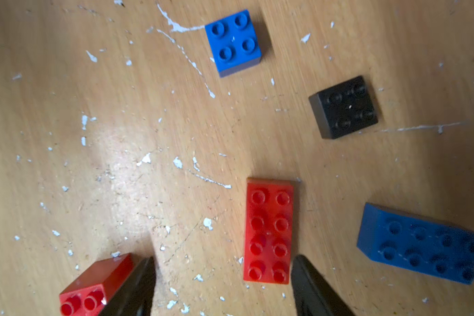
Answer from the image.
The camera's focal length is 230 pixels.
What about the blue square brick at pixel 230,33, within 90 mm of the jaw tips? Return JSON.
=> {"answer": false}
